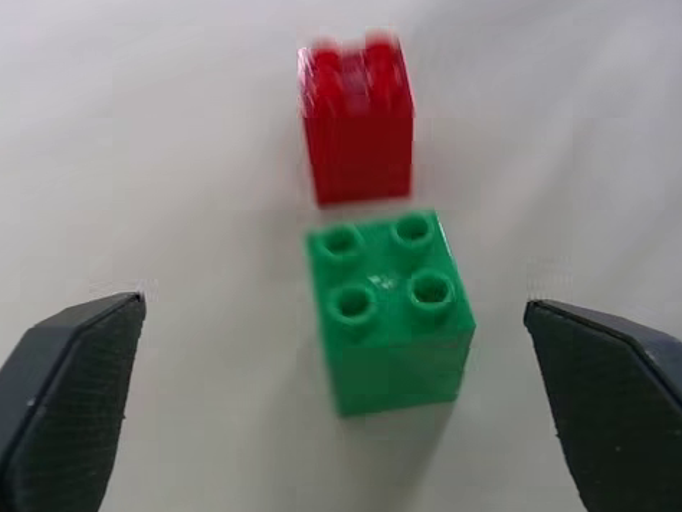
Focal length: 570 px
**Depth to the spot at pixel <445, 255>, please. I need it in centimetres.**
12.9cm from the camera.

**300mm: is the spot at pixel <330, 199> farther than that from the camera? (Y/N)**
N

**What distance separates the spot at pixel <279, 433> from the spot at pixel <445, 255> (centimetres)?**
My estimate is 6.1cm.

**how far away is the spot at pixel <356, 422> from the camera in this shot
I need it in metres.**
Roughly 0.144m from the viewpoint.

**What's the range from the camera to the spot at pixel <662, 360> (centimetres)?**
Looks like 7.3cm.

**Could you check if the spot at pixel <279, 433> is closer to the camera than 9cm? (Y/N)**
N

